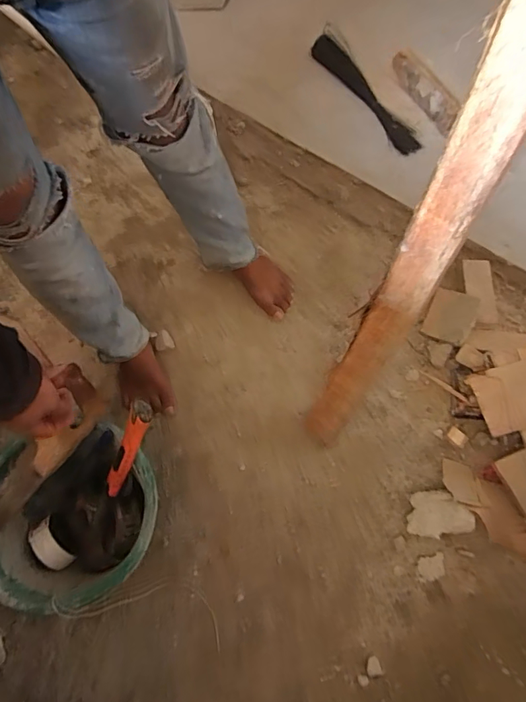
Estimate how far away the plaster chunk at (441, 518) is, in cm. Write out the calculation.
Opposite edges: (407, 516), (475, 516)
Real size across the line of sight ≈ 11.6 cm
Apparent size = 475 − 407 = 68 px
Focal length ≈ 450 px
Distance from the camera = focal length × real size ÷ apparent size = 450 × 11.6 ÷ 68 = 76.8 cm
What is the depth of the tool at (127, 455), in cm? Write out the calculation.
Opposite edges: (144, 403), (112, 497)
Real size across the line of sight ≈ 14.6 cm
Apparent size = √((144 − 112)² + (497 − 403)²) = 99 px
Distance from the camera = focal length × real size ÷ apparent size = 450 × 14.6 ÷ 99 = 66.4 cm
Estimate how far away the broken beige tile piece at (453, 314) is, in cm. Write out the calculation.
Opposite edges: (461, 292), (442, 342)
Real size across the line of sight ≈ 10.8 cm
Apparent size = √((461 − 442)² + (342 − 292)²) = 53 px
Distance from the camera = focal length × real size ÷ apparent size = 450 × 10.8 ÷ 53 = 91.7 cm
